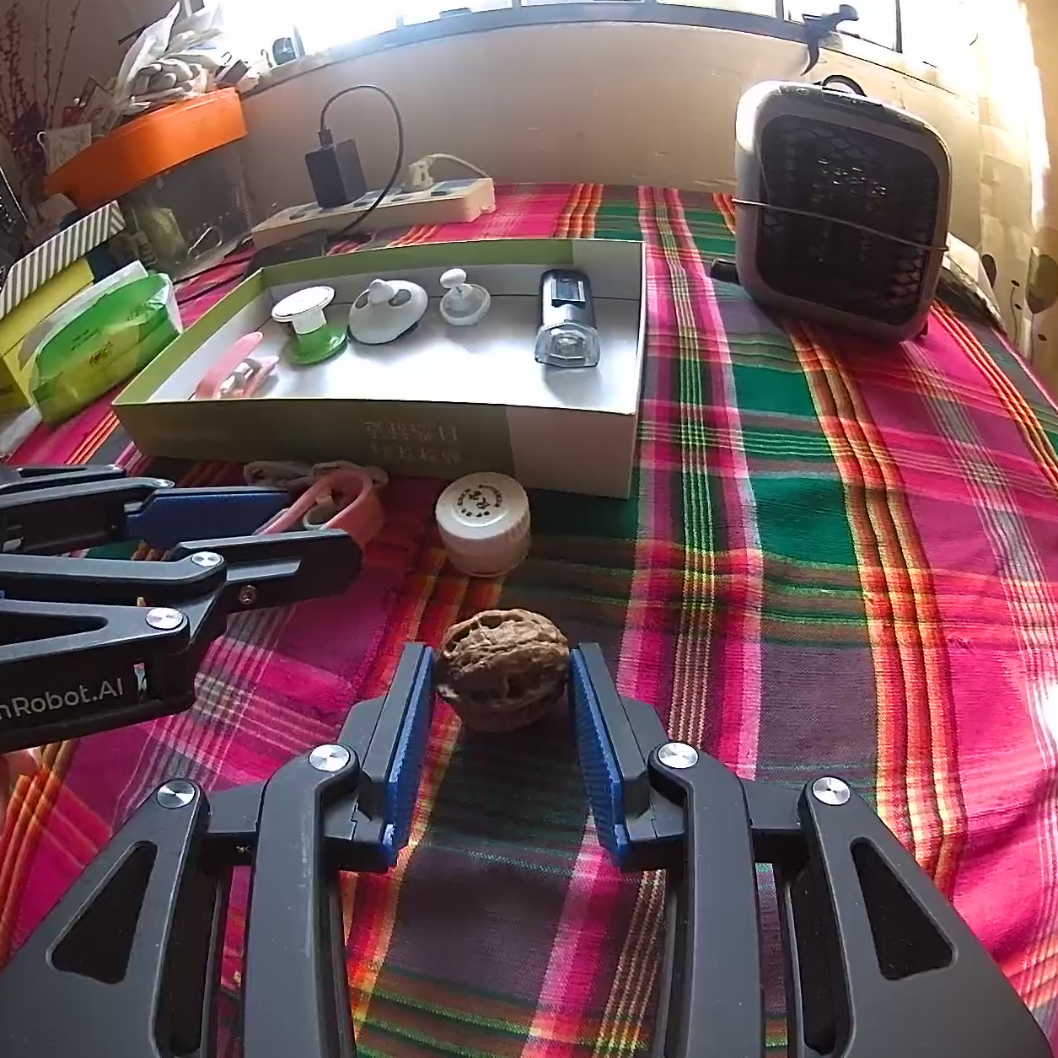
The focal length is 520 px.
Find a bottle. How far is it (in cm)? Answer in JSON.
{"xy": [482, 523], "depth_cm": 14.3}
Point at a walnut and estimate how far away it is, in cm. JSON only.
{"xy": [504, 667], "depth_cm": 10.8}
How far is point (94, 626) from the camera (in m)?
0.07
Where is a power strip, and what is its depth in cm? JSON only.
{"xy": [436, 208], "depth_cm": 38.7}
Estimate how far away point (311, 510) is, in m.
0.16
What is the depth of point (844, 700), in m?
0.11
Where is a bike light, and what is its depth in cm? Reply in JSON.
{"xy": [564, 325], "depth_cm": 20.1}
